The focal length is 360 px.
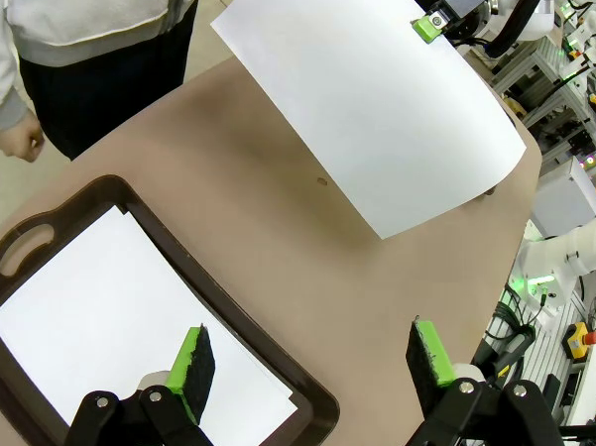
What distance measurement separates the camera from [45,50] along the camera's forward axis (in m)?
0.35

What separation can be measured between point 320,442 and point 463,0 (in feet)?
1.61

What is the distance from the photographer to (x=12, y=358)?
281 millimetres

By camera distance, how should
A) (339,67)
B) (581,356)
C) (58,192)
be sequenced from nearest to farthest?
(339,67) < (58,192) < (581,356)

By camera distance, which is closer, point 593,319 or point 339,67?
point 339,67

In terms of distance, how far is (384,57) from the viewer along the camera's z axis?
0.934 feet

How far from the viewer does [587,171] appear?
5.519 ft

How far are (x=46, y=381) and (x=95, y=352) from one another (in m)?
0.07

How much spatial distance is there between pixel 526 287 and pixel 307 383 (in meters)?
0.67

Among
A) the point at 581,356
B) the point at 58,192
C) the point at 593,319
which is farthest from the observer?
the point at 593,319

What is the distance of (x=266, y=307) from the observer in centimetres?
40.9

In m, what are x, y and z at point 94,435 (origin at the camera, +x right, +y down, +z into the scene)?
(-0.057, 0.059, 0.076)

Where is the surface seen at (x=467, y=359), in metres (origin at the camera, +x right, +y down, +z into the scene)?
(0.261, 0.210, 0.482)

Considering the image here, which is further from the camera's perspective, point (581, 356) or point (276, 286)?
point (581, 356)

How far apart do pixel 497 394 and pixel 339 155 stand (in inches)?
10.61

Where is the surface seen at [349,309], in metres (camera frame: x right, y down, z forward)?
(0.066, 0.110, 0.445)

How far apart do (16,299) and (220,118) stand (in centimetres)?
35.2

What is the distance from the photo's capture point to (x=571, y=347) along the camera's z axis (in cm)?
75.7

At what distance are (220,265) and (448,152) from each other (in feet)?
0.90

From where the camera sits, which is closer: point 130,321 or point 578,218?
point 130,321

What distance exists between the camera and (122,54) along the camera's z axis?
0.46 metres

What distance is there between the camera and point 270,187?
46.4 centimetres

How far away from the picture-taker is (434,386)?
0.11 metres
